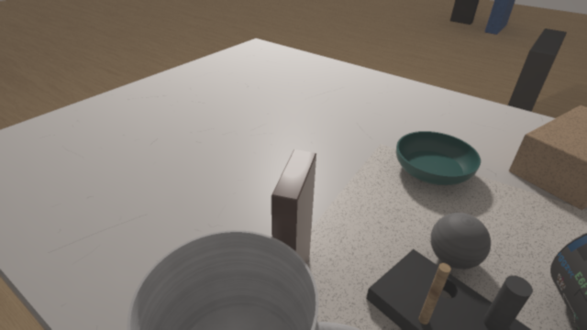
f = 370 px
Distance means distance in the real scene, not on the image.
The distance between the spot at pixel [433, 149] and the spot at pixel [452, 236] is 16.5cm.
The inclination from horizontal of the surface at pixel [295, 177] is 0°.
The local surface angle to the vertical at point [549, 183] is 0°.
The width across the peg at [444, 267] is 0.6cm.
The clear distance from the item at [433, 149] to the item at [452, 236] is 5.7cm.
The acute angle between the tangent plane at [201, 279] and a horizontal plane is 86°.
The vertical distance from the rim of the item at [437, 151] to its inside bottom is 1.9cm.
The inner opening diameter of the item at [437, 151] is 7.9cm.
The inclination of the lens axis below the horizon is 36°.
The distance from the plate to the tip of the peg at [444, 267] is 5.3cm.
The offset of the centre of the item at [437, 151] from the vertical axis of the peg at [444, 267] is 19.0cm.
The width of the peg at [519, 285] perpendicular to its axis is 1.4cm.
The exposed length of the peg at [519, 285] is 4.0cm.
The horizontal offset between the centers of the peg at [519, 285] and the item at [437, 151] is 18.2cm.
